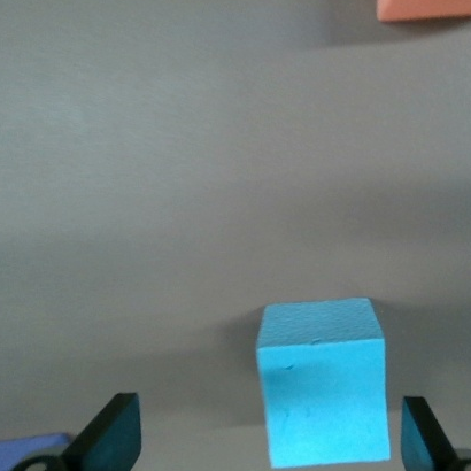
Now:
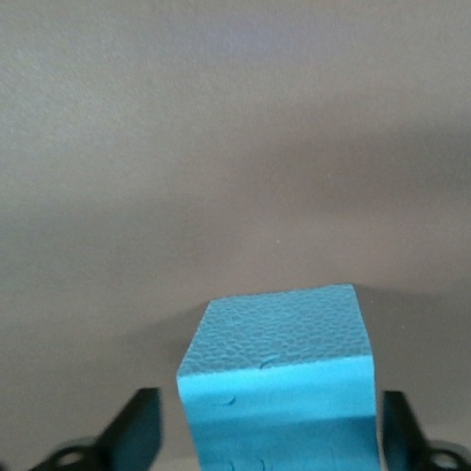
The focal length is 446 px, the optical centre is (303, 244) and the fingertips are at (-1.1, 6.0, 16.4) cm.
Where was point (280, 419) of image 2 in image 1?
[321, 380]
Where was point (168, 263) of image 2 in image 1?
[238, 277]
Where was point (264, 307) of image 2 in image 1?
[306, 310]
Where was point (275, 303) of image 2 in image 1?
[313, 308]
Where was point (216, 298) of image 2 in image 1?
[270, 303]
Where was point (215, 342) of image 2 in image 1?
[277, 330]
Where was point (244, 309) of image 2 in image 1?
[292, 311]
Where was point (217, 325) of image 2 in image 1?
[276, 320]
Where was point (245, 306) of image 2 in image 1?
[292, 309]
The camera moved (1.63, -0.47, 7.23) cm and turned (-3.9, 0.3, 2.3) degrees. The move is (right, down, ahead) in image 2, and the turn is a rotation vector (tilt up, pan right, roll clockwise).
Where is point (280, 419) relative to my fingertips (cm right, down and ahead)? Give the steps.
Match in image 1: (321, 380)
Lens distortion: small
Without the rotation = (321, 380) rotated by (3.9, -0.3, -2.3) degrees = (323, 347)
Shift in y = 347 − 419 = -72 px
Pixels from centre = 347 − 244 = 103 px
Depth = (focal length × move down − pixels from centre × move ahead) ÷ shift = (446 × (-0.47) − 103 × 7.23) ÷ (-72) = (-209.62 − 744.69) ÷ (-72) = -954.31 ÷ (-72) = 13.3 cm
Right of the camera = (x − centre x) × depth ÷ focal length = (280 − 303) × 13.3 ÷ 446 = -0.7 cm
Down from the camera = (y − centre y) × depth ÷ focal length = (419 − 244) × 13.3 ÷ 446 = 5.2 cm
Offset = (right, down, depth) − fingertips = (-0.7, 5.2, 13.3) − (-1.1, 6.0, 16.4) = (0.4, -0.8, -3.1) cm
Between the fingers? maybe
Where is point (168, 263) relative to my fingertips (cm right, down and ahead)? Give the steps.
Match in image 1: (238, 277)
Lens distortion: small
Without the rotation = (238, 277) rotated by (3.9, -0.3, -2.3) degrees = (237, 249)
Shift in x = 237 − 168 = 69 px
Pixels from centre = 237 − 303 = -66 px
Depth = (focal length × move right − pixels from centre × move ahead) ÷ shift = (446 × 1.63 − (-66) × 7.23) ÷ 69 = (726.98 − (-477.18)) ÷ 69 = 1204.16 ÷ 69 = 17.5 cm
Right of the camera = (x − centre x) × depth ÷ focal length = (168 − 303) × 17.5 ÷ 446 = -5.3 cm
Down from the camera = (y − centre y) × depth ÷ focal length = (263 − 244) × 17.5 ÷ 446 = 0.7 cm
Offset = (right, down, depth) − fingertips = (-5.3, 0.7, 17.5) − (-1.1, 6.0, 16.4) = (-4.2, -5.3, 1.1) cm
Between the fingers? no
